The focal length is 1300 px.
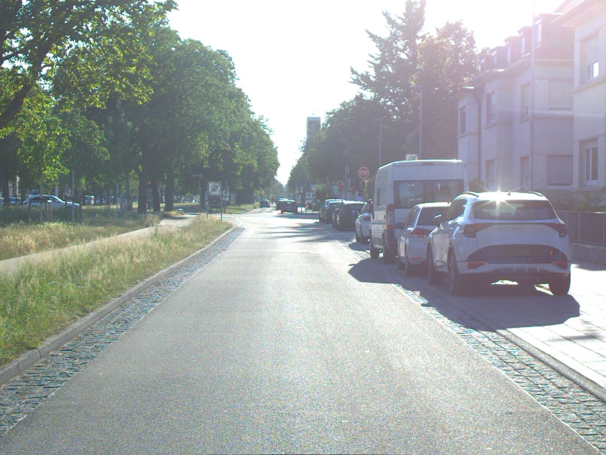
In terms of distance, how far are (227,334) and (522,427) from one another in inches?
233

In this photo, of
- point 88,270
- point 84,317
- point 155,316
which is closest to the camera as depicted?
point 84,317

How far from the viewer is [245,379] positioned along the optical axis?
11021mm

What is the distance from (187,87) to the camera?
7180cm

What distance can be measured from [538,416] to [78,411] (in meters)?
3.39

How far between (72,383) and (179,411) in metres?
1.74

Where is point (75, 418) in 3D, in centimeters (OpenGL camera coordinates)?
(-159, -133, -908)

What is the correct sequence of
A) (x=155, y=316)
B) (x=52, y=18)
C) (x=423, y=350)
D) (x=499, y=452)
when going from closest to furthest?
(x=499, y=452)
(x=423, y=350)
(x=155, y=316)
(x=52, y=18)

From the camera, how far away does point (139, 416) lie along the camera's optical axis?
30.0ft

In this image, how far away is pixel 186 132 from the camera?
2788 inches

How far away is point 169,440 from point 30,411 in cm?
159

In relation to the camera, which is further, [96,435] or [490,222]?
[490,222]

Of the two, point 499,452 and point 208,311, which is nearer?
point 499,452

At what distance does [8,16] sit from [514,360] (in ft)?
68.1

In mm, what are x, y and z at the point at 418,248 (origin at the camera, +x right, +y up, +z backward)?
(2294, -425, -25819)

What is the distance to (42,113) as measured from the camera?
38.2 meters

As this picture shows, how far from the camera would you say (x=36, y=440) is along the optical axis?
8.28 metres

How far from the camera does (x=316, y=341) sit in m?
13.8

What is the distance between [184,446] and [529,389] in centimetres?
397

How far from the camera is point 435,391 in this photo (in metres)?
10.5

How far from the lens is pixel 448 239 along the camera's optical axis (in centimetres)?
2217

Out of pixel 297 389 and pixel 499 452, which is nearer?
pixel 499 452

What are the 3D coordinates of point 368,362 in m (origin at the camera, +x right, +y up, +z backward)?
(0.61, -1.26, -12.22)
